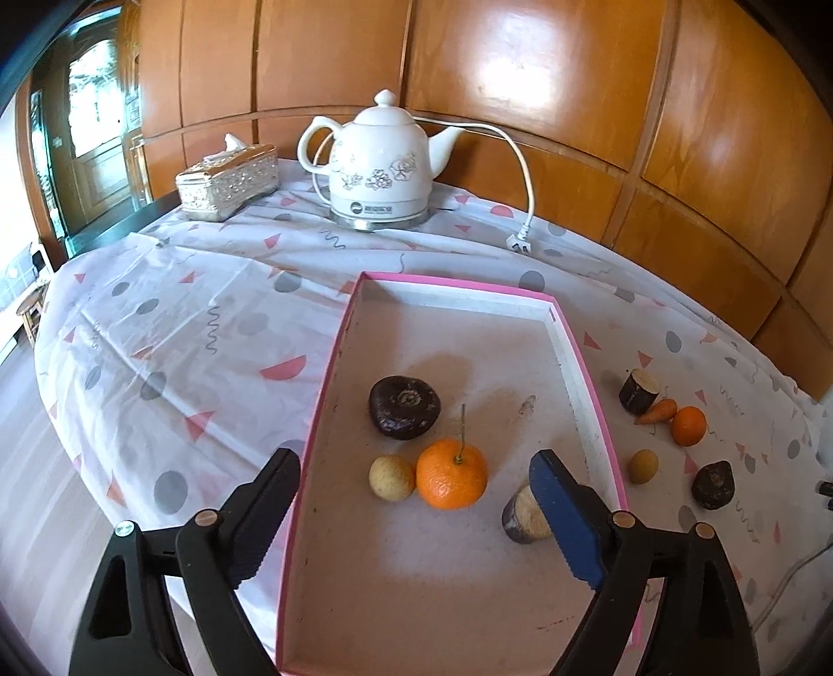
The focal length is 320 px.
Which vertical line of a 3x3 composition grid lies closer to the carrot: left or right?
Right.
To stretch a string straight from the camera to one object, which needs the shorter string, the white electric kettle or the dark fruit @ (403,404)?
The dark fruit.
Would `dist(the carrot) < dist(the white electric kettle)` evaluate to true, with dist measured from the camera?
Yes.
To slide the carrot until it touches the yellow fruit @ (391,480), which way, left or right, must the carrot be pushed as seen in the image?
Left.
